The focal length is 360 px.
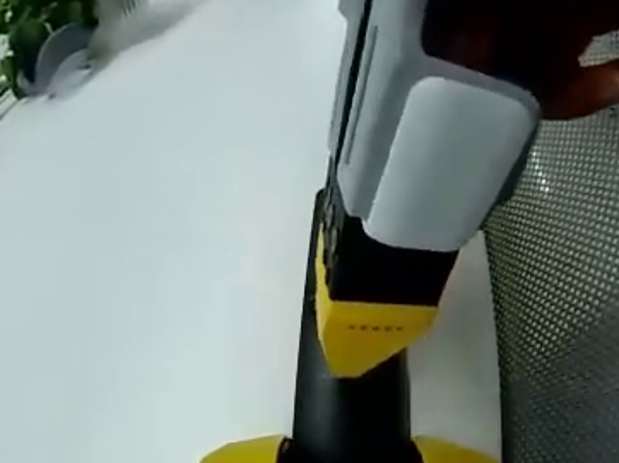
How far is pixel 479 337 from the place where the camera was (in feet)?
0.445

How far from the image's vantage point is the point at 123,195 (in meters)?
0.220

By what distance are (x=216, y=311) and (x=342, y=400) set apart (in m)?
0.078

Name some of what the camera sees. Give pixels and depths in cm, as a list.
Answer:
- white table (94, 299): 17.2 cm
- black remote control (346, 419): 10.2 cm

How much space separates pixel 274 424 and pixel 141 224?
13.9 centimetres

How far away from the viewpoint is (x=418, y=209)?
0.055 meters

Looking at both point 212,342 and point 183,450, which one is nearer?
point 183,450

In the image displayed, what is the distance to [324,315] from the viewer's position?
0.266ft

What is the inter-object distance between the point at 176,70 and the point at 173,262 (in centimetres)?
24.9

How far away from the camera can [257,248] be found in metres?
0.179

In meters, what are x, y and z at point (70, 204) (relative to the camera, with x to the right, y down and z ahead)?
(-0.178, -0.024, 0.226)

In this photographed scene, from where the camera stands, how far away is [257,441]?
0.305ft

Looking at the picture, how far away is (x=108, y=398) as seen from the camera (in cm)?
13.7

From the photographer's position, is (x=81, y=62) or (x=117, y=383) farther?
(x=81, y=62)

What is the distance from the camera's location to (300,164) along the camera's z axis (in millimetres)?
213

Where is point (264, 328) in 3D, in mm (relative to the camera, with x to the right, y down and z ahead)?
(-20, 42, 152)

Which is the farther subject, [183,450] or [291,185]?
[291,185]
